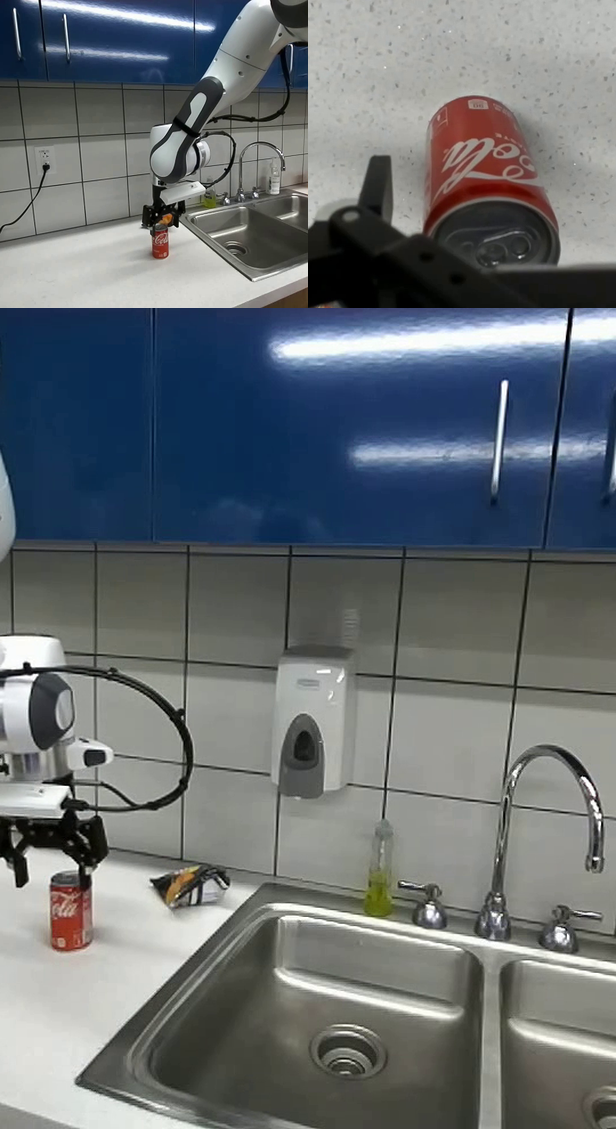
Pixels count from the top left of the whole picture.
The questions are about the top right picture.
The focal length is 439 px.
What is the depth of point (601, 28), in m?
0.241
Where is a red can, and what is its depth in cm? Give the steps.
Pixel: (486, 161)
Edge pixels: (425, 185), (538, 178)
Apparent size = sqrt((538 - 425)^2 + (185 - 178)^2) = 113 px
Real size: about 4.9 cm
Depth = focal length * real size / apparent size = 439 * 4.9 / 113 = 19.0 cm
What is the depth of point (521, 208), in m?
0.169
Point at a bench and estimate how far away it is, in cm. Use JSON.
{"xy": [350, 28], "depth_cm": 24.3}
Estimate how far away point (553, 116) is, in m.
0.264
